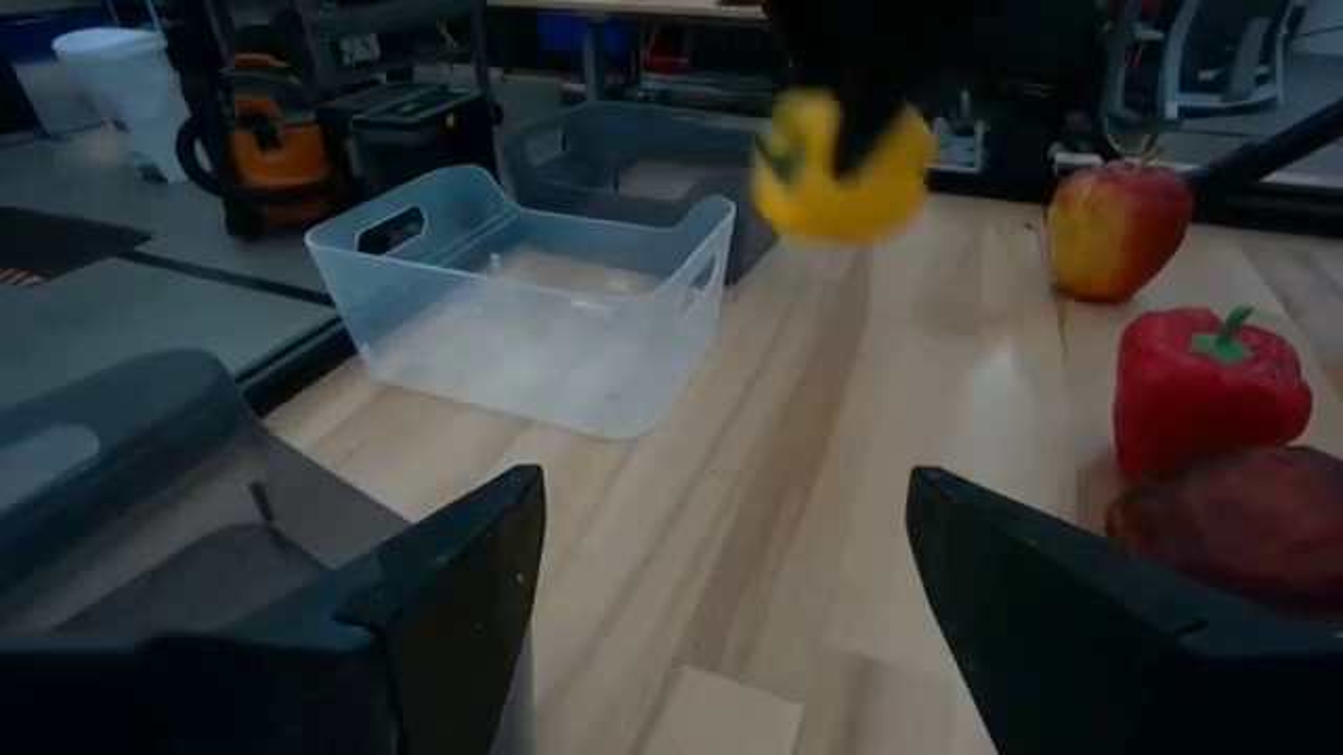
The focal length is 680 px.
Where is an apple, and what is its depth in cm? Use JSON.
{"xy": [1121, 208], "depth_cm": 40.4}
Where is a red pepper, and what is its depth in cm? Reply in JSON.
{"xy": [1209, 386], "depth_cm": 25.5}
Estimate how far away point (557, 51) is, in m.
3.796
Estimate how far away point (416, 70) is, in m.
3.403
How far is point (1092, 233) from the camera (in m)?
0.418
